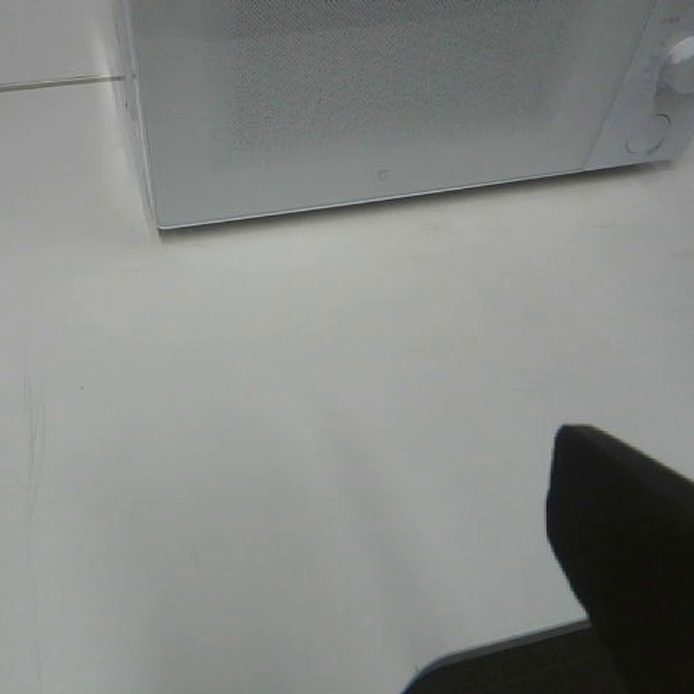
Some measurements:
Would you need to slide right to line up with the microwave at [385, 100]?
yes
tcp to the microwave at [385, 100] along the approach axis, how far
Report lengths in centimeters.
41.2
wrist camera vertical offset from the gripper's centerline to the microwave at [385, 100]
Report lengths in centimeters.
3.6 up
